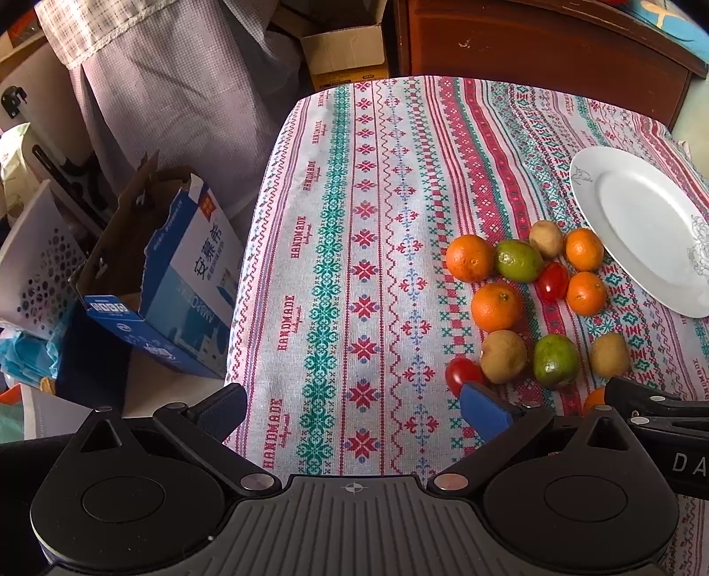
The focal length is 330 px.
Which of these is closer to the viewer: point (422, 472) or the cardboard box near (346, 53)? Point (422, 472) is closer.
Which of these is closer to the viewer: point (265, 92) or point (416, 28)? Point (416, 28) is closer.
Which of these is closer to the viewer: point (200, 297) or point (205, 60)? Point (205, 60) is closer.
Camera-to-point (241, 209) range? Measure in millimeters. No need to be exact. Looks like 554 mm.
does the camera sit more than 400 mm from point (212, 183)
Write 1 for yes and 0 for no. 1
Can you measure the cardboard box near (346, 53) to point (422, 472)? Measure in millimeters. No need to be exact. It comes to 537 mm.
